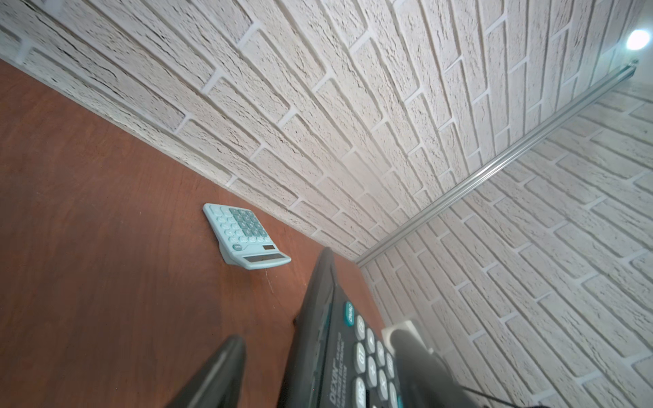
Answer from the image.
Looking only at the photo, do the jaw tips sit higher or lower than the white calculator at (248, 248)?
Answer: The jaw tips are lower in the photo.
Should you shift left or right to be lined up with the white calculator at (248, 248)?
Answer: Going by the photo, left.
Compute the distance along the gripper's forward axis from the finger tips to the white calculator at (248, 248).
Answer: 10.0in or so.
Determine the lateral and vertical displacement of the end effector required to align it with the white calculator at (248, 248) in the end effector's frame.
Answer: Move the gripper 4.8in to the left and 5.5in down.
